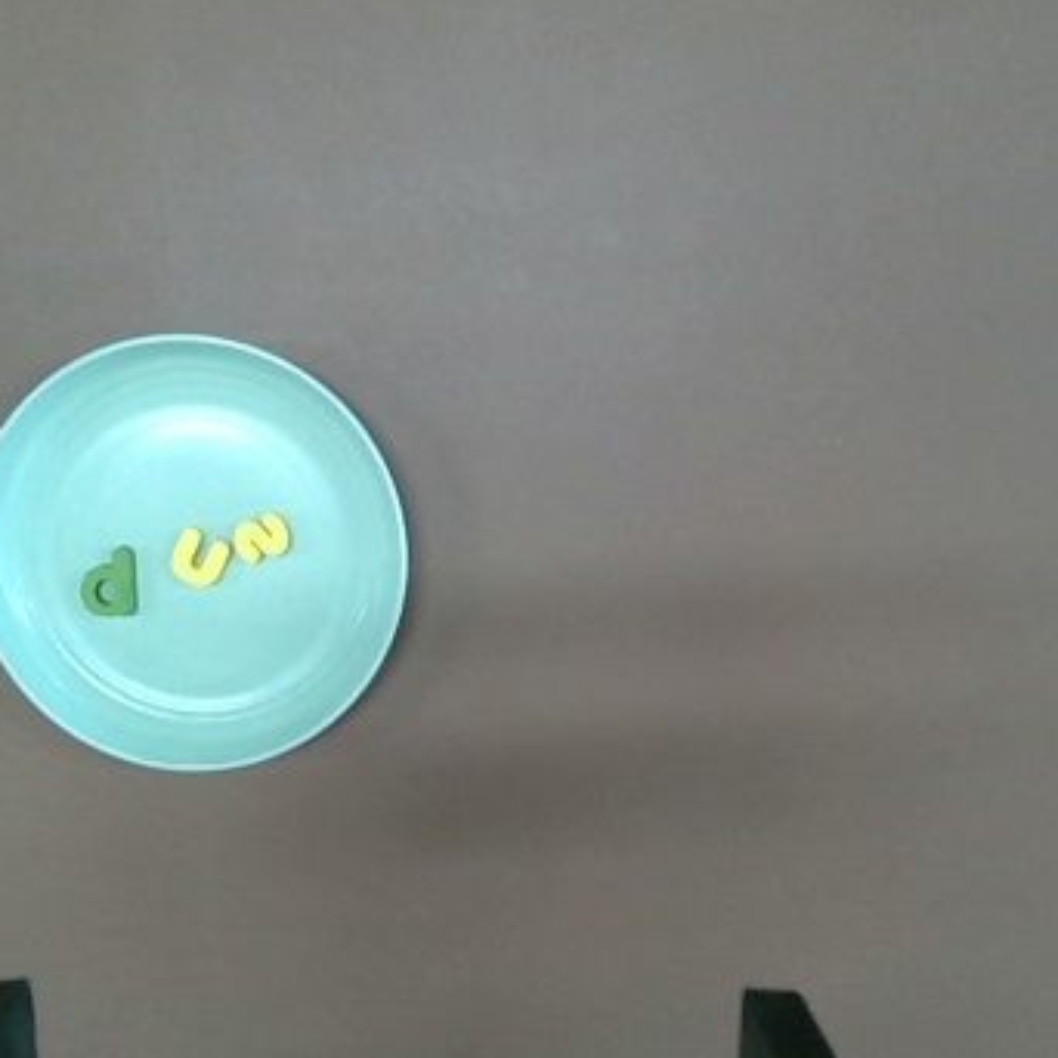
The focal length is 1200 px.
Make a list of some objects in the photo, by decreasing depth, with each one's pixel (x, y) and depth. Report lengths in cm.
- green letter d: [109, 589], 56.2 cm
- yellow letter u: [196, 564], 55.8 cm

